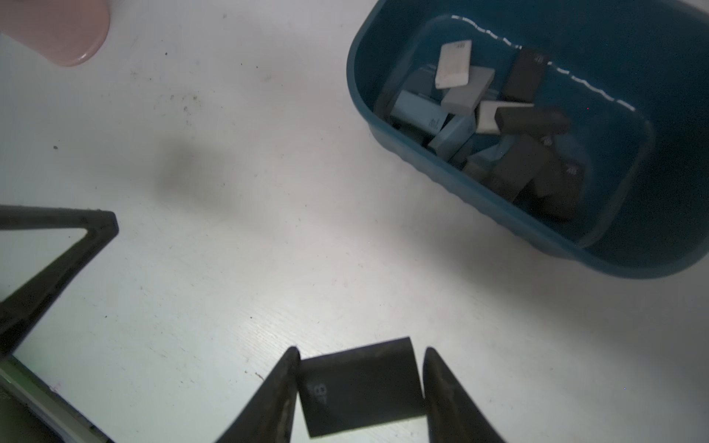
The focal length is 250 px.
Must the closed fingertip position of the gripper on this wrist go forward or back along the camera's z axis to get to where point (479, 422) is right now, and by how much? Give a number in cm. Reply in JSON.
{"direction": "back", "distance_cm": 3.4}

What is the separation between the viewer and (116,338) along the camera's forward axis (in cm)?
24.3

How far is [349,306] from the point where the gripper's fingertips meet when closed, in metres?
0.126

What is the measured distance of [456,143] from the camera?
21.1cm

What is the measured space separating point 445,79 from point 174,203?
278 mm

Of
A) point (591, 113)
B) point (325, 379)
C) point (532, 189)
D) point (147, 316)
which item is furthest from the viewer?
point (147, 316)

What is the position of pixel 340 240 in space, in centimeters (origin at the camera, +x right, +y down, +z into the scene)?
(-1.5, 1.7, 22.8)

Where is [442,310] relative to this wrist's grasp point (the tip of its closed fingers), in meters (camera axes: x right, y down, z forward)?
(0.072, 0.020, 0.115)

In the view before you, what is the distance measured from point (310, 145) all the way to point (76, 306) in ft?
0.927

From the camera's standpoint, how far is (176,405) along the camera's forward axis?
22.8cm

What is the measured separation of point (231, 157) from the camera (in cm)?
25.1

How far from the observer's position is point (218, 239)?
243 mm

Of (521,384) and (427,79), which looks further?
(427,79)

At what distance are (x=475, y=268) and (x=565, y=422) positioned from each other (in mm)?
124

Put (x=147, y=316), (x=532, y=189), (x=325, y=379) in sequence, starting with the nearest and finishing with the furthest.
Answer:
(x=325, y=379) < (x=532, y=189) < (x=147, y=316)

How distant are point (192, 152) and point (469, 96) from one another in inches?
10.53

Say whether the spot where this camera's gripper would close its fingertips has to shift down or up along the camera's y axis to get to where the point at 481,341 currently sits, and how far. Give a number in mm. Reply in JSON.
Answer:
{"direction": "down", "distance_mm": 42}

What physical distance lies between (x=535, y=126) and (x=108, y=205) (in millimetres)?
404

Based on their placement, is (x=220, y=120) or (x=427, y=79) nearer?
(x=427, y=79)

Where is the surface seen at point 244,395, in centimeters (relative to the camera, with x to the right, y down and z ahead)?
(-10.0, 14.6, 22.2)

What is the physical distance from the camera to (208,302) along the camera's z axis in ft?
0.775

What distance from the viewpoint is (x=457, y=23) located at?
23.7cm

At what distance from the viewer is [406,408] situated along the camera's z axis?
86mm

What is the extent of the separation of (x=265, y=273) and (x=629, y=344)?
0.990 ft

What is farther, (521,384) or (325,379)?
(521,384)

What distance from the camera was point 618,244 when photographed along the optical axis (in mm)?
176

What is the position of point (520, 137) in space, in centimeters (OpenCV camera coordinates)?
(12.1, -5.7, 18.4)
